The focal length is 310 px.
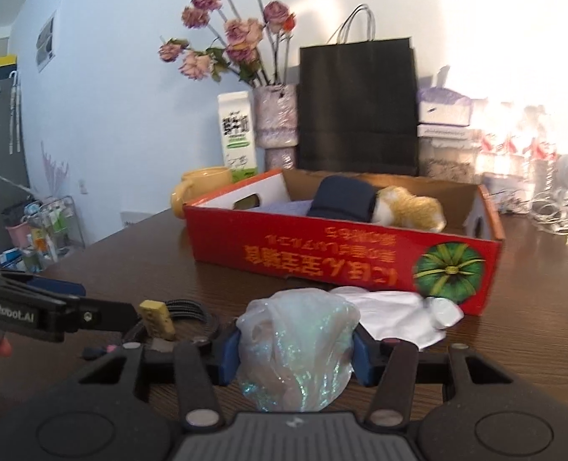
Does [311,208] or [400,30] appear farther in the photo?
[400,30]

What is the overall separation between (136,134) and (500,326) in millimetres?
1268

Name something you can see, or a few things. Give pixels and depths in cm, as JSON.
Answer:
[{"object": "glittery bag", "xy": [299, 353], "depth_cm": 10.8}, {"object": "box", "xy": [337, 252], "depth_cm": 27.1}]

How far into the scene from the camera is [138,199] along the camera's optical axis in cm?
122.3

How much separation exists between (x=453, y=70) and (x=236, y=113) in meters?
0.47

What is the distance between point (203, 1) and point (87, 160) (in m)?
1.20

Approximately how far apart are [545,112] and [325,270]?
0.62m

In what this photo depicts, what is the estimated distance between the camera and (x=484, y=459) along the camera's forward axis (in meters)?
0.03

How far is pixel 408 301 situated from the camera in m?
0.24

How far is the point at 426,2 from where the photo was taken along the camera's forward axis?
1.696 feet

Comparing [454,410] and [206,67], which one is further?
[206,67]

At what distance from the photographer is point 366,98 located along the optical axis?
578 millimetres

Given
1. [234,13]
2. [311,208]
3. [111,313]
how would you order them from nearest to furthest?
1. [111,313]
2. [311,208]
3. [234,13]

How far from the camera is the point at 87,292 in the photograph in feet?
1.04

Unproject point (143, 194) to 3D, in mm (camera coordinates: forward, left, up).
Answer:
(1194, 576, 156)

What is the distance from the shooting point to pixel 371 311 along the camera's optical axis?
0.725ft

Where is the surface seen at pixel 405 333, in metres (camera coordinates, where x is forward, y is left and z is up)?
(0.203, -0.087, -0.073)

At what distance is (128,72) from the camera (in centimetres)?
102.5
